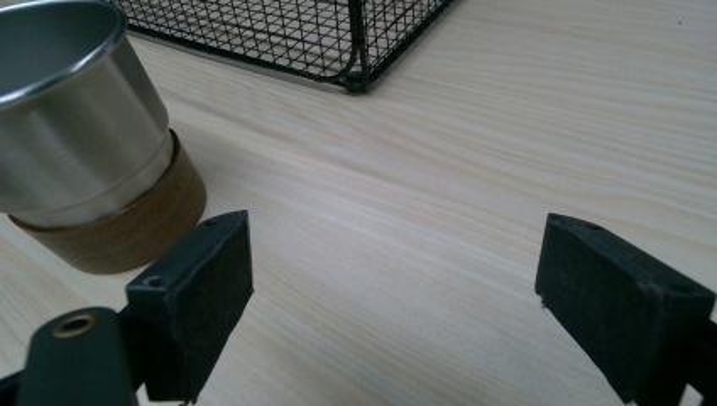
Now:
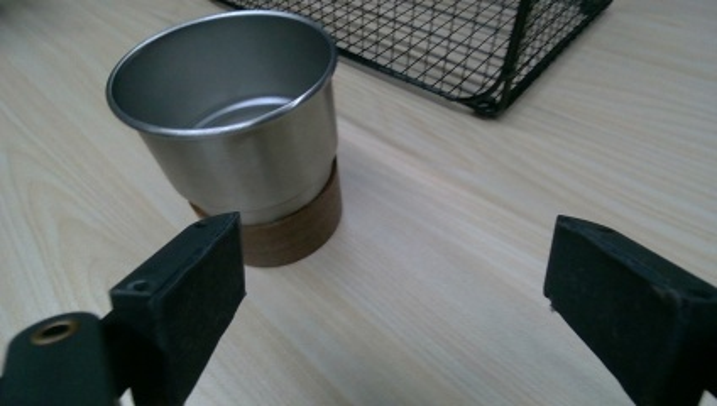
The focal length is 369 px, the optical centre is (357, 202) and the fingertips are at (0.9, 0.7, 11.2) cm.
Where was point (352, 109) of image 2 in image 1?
[223, 103]
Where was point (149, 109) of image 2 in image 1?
out of view
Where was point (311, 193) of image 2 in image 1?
[150, 176]
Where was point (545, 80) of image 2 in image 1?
[414, 52]
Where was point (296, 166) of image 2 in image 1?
[110, 142]
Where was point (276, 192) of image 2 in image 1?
[99, 173]
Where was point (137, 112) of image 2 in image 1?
out of view
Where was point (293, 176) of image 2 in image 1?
[111, 154]
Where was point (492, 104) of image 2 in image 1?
[353, 77]
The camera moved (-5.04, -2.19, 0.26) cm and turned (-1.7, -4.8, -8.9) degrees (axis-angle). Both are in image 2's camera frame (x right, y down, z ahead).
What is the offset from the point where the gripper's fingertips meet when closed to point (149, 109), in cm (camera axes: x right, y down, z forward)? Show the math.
Same point in image 1: out of view, so can't triangulate
Estimated depth ≈ 14.3 cm
Right of the camera = (x - centre x) · depth / focal length = (149 - 357) · 14.3 / 369 = -8.1 cm
Down from the camera = (y - centre y) · depth / focal length = (109 - 202) · 14.3 / 369 = -3.6 cm
From the fingertips = (right, down, depth) - fingertips = (-8.1, -3.6, 14.3) - (0.9, 0.7, 11.2) = (-9.0, -4.3, 3.1) cm
Between the fingers? no
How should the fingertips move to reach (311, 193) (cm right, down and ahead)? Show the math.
Same point in image 1: (150, 176)
Lens distortion: small
Without the rotation = (150, 176) rotated by (1.7, 4.8, 8.9) degrees = (195, 138)
Shift in x = 195 - 311 = -116 px
Pixels from centre = 195 - 357 = -162 px
Depth = (focal length · move right - pixels from centre · move ahead) / shift = (369 · (-5.04) - (-162) · 0.26) / (-116) = (-1859.76 - (-42.12)) / (-116) = -1817.64 / (-116) = 15.7 cm
Right of the camera = (x - centre x) · depth / focal length = (311 - 357) · 15.7 / 369 = -2.0 cm
Down from the camera = (y - centre y) · depth / focal length = (193 - 202) · 15.7 / 369 = -0.4 cm
From the fingertips = (right, down, depth) - fingertips = (-2.0, -0.4, 15.7) - (0.9, 0.7, 11.2) = (-2.9, -1.1, 4.5) cm
Between the fingers? no
